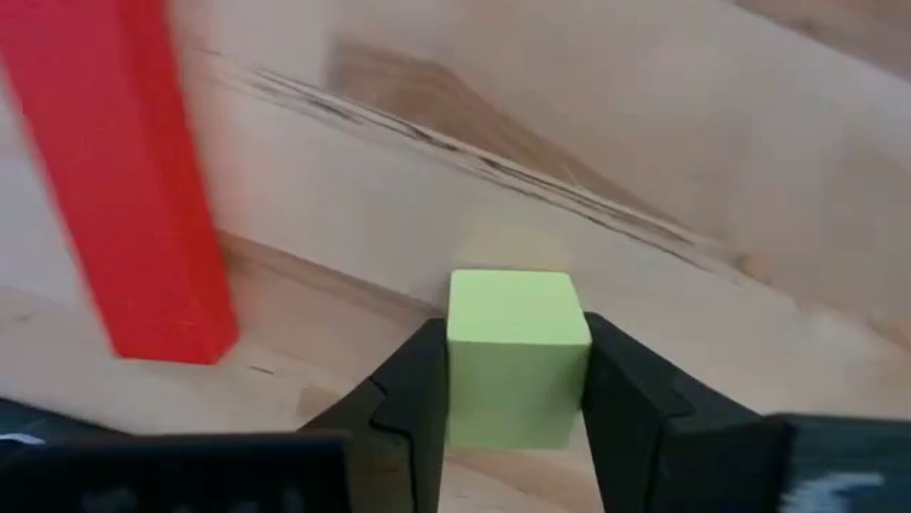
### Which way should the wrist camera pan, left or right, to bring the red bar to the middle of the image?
left

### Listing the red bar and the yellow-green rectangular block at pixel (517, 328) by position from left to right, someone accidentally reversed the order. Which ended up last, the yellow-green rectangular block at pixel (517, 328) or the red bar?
the red bar

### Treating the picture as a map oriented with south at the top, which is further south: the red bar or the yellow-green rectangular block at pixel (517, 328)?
the red bar

